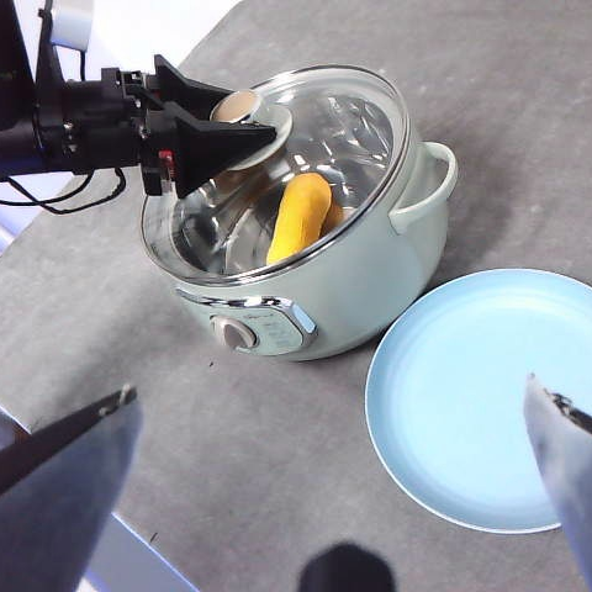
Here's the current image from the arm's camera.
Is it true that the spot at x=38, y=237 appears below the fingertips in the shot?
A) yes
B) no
B)
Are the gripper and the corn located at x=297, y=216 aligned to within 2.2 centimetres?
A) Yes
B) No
B)
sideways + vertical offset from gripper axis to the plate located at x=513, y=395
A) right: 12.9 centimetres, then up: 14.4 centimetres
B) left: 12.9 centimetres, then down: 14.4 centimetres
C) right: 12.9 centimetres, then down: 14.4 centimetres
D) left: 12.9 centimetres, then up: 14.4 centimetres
C)
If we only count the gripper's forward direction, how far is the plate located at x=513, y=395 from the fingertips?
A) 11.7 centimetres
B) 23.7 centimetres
B)
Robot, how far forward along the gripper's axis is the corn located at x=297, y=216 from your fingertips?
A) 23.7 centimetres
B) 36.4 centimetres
B)
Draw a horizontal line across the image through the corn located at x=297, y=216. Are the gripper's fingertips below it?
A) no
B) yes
B)
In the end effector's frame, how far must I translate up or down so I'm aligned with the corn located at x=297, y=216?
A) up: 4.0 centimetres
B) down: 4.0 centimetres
B)
